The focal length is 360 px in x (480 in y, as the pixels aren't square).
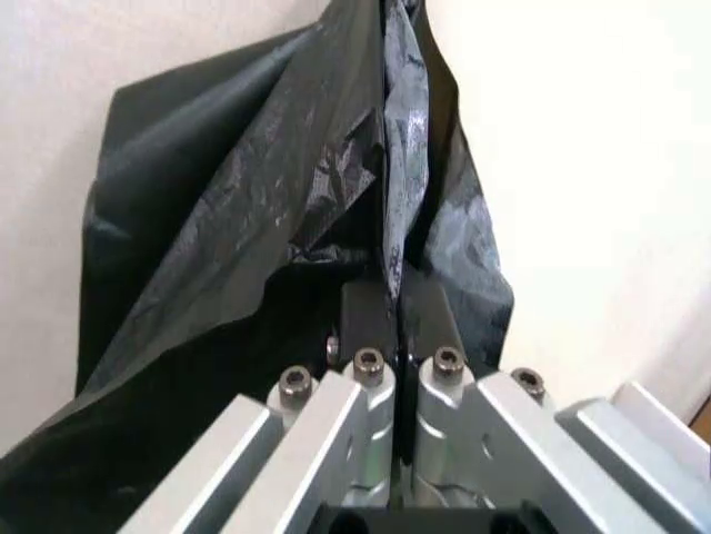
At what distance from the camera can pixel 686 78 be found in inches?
16.80

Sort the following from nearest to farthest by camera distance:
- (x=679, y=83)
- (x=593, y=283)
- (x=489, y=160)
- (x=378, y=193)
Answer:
(x=378, y=193) < (x=489, y=160) < (x=679, y=83) < (x=593, y=283)

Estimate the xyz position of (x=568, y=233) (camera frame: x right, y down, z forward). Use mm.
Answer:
(268, -34, 449)

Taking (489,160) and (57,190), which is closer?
(57,190)

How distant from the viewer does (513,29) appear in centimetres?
29.0

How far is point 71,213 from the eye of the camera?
0.20 meters

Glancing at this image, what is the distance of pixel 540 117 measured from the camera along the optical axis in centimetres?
34.5

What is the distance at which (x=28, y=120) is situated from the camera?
179 millimetres

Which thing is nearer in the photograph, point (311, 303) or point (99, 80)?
point (311, 303)

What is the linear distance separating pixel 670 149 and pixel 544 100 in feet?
0.93

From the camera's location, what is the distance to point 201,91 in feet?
0.56

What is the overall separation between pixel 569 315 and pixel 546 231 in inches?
6.76

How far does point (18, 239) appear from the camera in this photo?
0.20 meters

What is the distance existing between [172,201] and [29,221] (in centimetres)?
9.3

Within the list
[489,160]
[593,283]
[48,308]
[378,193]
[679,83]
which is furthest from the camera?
[593,283]

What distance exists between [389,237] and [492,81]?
241 millimetres

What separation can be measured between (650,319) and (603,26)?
57.3cm

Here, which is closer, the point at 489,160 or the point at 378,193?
the point at 378,193

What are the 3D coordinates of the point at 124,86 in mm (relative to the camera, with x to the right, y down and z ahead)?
(-115, -69, 179)

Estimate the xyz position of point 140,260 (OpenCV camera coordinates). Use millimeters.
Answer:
(-104, -3, 175)

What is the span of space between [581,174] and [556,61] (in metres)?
0.13

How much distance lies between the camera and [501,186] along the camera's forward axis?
35.9 cm

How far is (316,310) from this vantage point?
0.13 metres
